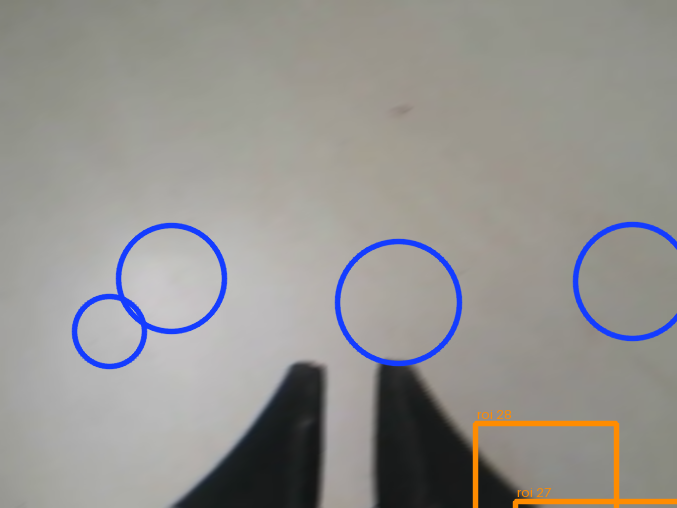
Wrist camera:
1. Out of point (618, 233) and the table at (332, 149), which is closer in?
point (618, 233)
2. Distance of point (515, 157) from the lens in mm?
283
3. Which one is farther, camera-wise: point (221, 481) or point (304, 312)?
point (304, 312)
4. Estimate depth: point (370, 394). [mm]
230
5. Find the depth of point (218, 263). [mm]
275
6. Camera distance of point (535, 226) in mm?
260
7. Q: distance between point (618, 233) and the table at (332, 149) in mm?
132
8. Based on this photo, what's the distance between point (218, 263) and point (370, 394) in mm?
90
